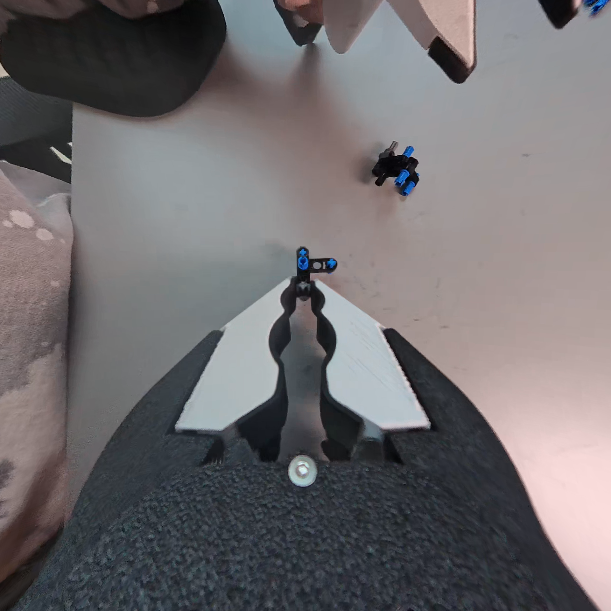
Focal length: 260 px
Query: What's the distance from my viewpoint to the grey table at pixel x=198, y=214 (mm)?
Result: Approximately 178 millimeters.
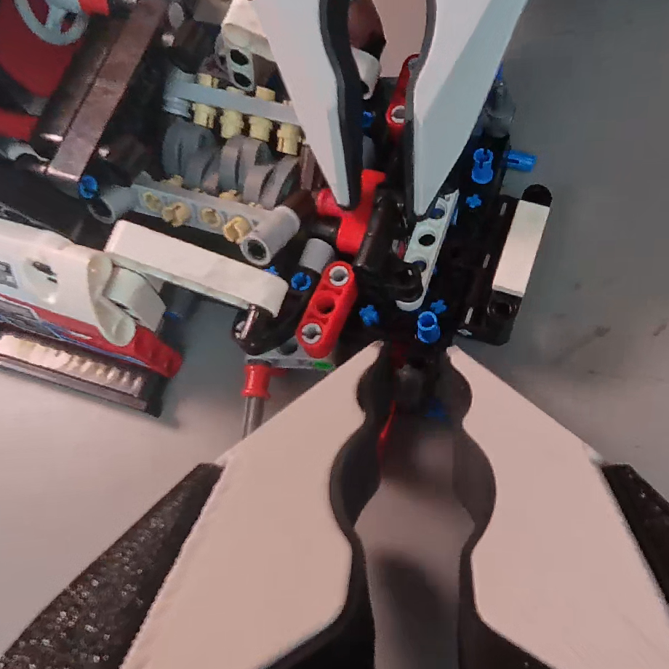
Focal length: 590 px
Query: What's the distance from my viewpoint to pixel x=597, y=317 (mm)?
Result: Approximately 158 millimeters.
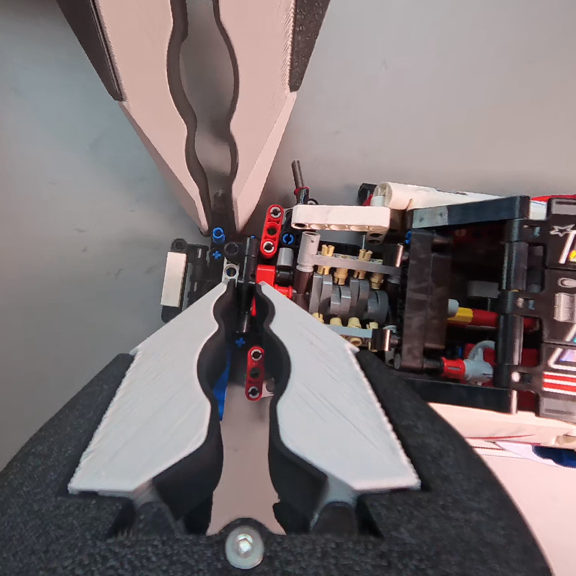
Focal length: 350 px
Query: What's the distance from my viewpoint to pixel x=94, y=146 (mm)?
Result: Approximately 183 millimeters.
